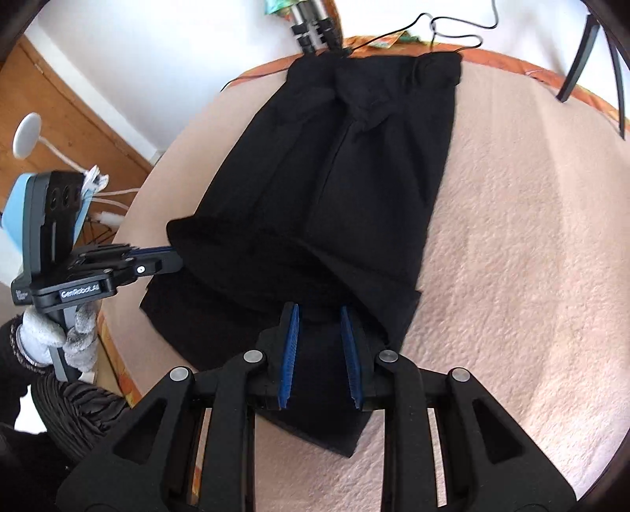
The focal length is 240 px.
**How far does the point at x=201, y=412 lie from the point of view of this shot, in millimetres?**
60 mm.

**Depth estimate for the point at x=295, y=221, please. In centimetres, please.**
15.8 cm.

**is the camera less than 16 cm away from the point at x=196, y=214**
Nope.

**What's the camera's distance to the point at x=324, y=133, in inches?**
7.4 in.

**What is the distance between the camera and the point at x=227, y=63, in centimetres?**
45.1 cm.

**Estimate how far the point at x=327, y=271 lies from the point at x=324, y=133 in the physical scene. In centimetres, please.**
12.2 cm.

